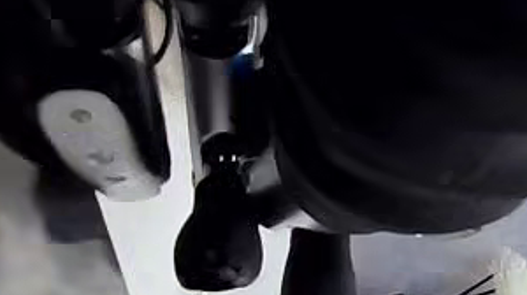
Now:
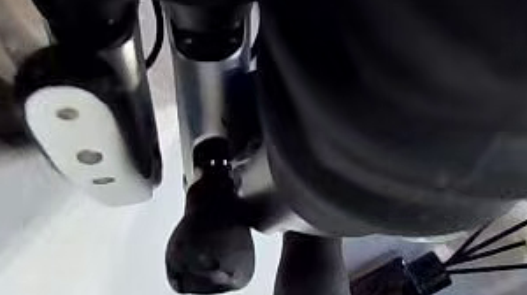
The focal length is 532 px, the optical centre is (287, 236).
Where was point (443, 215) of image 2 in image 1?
on the gripper
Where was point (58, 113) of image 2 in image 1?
on the gripper
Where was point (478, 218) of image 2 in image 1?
on the gripper
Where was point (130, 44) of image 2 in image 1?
on the gripper
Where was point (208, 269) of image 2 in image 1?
on the gripper
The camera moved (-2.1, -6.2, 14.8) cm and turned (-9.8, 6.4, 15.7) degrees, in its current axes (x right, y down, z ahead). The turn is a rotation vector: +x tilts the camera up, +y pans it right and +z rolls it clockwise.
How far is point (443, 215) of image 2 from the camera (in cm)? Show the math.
Same point in image 1: it moves with the camera, so can't triangulate
Depth ≈ 6.1 cm
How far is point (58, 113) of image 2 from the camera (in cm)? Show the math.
Same point in image 1: it moves with the camera, so can't triangulate
Depth ≈ 10.1 cm
